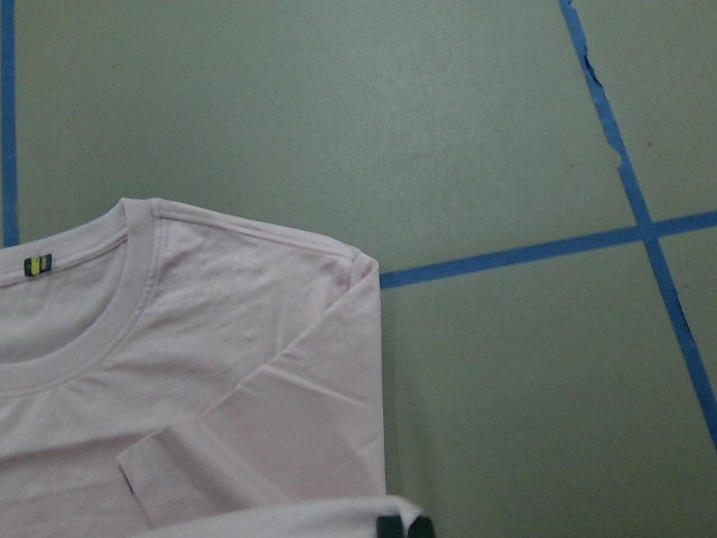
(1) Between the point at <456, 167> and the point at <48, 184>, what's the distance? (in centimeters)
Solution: 26.6 cm.
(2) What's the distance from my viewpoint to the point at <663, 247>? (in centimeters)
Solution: 32.1 cm.
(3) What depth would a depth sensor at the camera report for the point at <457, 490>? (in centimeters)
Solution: 28.4 cm.
